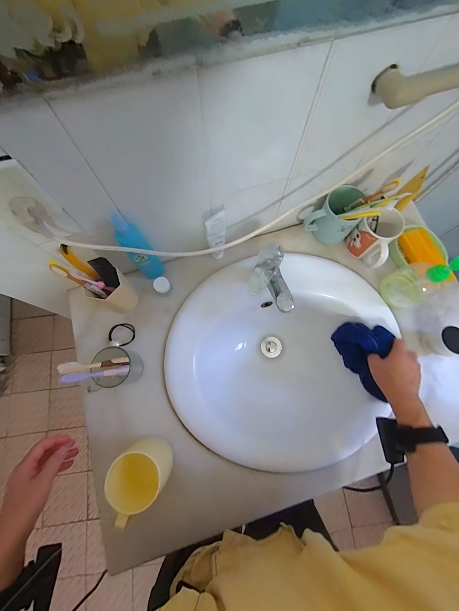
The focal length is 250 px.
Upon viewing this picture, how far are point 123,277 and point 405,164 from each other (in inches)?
26.29

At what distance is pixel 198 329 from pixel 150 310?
120 mm

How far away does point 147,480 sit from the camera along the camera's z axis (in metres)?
0.431

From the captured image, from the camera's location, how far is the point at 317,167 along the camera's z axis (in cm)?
45.6

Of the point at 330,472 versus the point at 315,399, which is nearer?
the point at 330,472

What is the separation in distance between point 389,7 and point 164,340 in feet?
1.875

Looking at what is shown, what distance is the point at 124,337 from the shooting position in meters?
0.537

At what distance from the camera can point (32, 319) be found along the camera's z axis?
131.3 centimetres

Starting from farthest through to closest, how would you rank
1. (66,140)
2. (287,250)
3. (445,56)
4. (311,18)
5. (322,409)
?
(287,250) > (322,409) > (445,56) > (66,140) > (311,18)

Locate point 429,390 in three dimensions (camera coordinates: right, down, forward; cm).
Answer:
(44.2, 18.8, 54.5)

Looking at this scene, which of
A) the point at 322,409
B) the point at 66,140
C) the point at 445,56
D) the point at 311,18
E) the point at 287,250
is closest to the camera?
the point at 311,18

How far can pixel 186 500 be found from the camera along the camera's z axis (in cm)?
47.4

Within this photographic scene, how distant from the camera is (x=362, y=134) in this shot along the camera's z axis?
413 millimetres

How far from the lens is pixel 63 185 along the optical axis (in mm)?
331

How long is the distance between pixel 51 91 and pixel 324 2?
0.269 meters

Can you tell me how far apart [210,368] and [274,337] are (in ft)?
0.770

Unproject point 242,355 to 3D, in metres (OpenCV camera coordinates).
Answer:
(0.032, 0.122, 0.598)

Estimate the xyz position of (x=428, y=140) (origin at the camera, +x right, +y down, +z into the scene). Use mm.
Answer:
(389, -322, 482)

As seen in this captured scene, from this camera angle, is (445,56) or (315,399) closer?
(445,56)

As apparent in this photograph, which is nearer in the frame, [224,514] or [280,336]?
[224,514]

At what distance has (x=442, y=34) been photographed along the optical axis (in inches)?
11.70

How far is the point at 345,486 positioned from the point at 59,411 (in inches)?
52.32

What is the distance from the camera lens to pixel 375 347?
49.2cm
